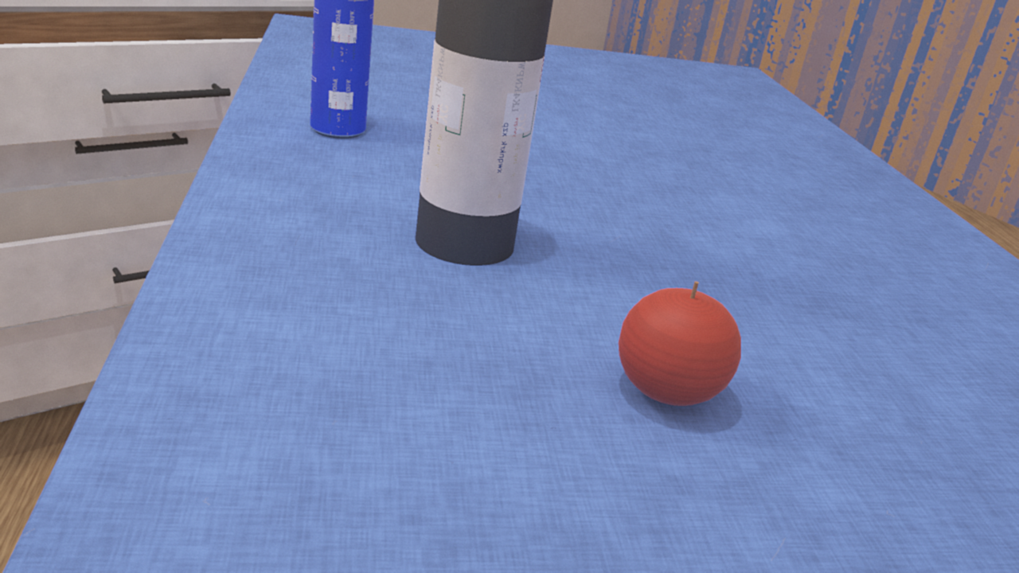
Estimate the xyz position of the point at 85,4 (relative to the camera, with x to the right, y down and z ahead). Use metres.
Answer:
(-0.605, -0.403, 1.258)

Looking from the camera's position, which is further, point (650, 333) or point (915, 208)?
point (915, 208)

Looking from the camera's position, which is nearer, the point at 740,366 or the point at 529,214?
the point at 740,366

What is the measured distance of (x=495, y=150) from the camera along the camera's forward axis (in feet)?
1.98

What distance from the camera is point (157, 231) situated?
1294 mm

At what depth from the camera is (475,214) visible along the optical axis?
24.50 inches

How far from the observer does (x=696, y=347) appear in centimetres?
48.2

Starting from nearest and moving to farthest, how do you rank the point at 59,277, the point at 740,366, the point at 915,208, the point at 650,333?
the point at 650,333
the point at 740,366
the point at 915,208
the point at 59,277

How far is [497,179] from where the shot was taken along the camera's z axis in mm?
614

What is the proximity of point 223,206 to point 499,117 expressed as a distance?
23.2 cm

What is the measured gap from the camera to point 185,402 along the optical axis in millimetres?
460

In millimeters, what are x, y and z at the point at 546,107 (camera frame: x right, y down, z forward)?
(43, -208, 1022)

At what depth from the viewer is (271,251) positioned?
61.8 centimetres

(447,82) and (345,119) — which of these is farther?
(345,119)

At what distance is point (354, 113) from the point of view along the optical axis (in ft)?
2.71

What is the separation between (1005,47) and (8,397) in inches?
121.34

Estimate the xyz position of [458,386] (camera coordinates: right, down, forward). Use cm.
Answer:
(-2.9, 5.7, 50.6)

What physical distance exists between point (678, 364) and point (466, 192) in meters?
0.21

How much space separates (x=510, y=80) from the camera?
1.905 ft

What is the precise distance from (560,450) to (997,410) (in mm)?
302

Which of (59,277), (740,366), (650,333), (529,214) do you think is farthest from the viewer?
(59,277)

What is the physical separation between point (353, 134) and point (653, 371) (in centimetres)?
45.5

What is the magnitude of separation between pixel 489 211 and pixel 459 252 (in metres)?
0.04
